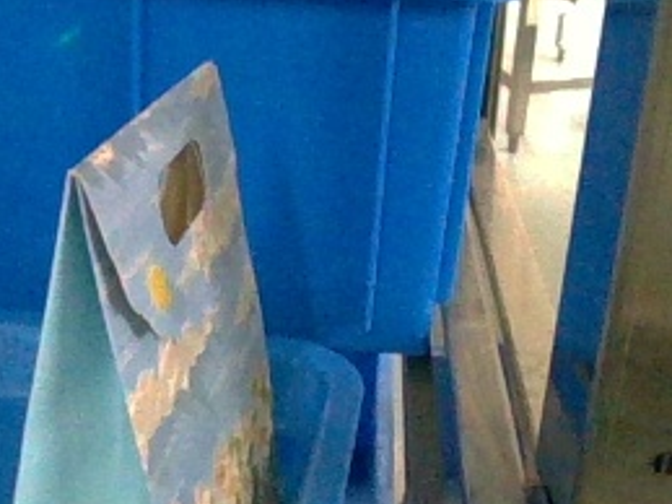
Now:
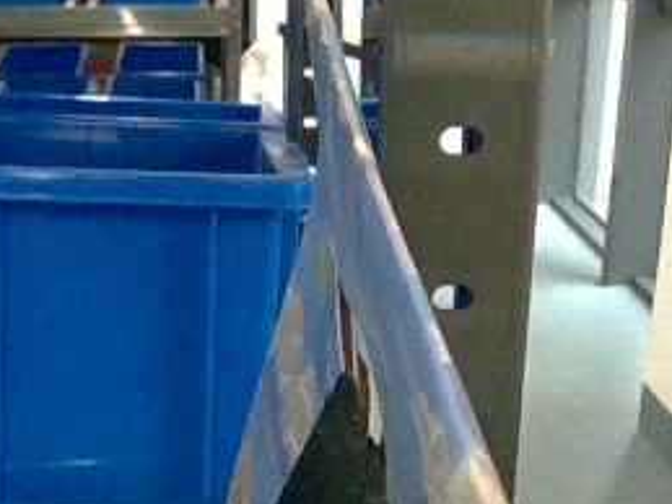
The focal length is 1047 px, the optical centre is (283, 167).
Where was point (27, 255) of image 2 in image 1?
[173, 43]
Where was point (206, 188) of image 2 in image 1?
out of view
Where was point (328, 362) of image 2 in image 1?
moved
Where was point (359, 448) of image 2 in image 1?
on the gripper
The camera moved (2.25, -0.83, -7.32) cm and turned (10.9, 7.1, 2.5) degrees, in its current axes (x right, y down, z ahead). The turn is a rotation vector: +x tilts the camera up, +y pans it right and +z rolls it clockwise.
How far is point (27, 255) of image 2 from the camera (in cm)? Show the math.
Same point in image 1: (173, 43)
Lens distortion: small
With the camera's turn undone = (173, 43) rotated by (-10.9, -7.1, -2.5) degrees = (39, 250)
Parallax in x = 39 - 27 = 12 px
Pixels from centre = 39 - 283 = -244 px
Depth = (focal length * move right - pixels from centre * move ahead) / parallax = (1047 * 2.25 - (-244) * (-7.32)) / 12 = (2355.75 - 1786.08) / 12 = 569.67 / 12 = 47.5 cm
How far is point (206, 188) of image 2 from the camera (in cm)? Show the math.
Same point in image 1: out of view, so can't triangulate
Depth by eye: about 46.6 cm
